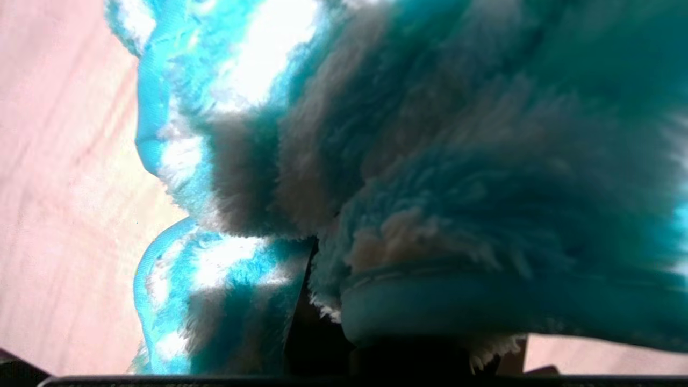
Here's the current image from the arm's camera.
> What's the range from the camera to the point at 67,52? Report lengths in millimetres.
The depth is 134 mm.
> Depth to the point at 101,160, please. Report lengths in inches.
Maybe 5.5 in.
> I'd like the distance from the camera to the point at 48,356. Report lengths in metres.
It's 0.153 m away.
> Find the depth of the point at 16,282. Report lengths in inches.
Around 5.9 in.
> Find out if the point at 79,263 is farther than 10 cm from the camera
Yes
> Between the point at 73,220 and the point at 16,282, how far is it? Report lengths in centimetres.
My estimate is 4.1 cm.
